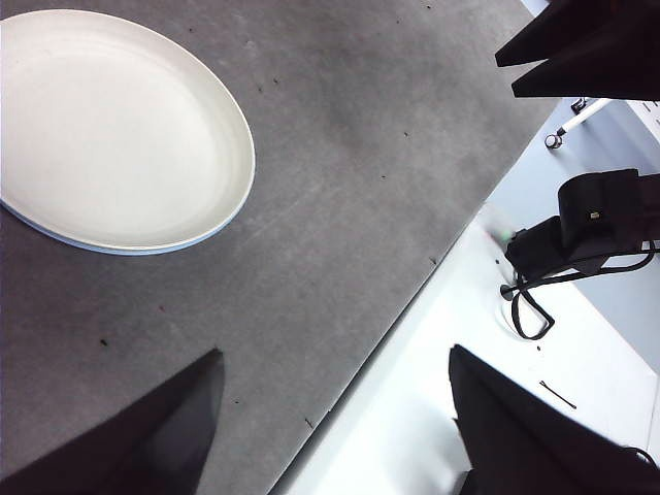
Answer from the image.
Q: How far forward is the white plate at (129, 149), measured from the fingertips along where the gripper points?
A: The white plate at (129, 149) is 26.4 centimetres ahead.
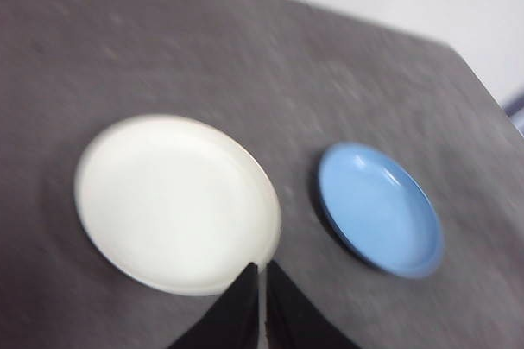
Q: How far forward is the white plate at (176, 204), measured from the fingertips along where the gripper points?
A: The white plate at (176, 204) is 26.6 centimetres ahead.
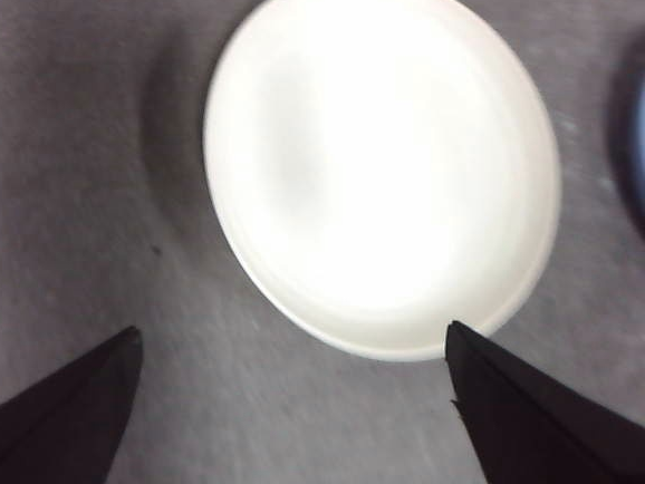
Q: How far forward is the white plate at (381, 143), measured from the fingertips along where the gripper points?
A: The white plate at (381, 143) is 18.4 centimetres ahead.
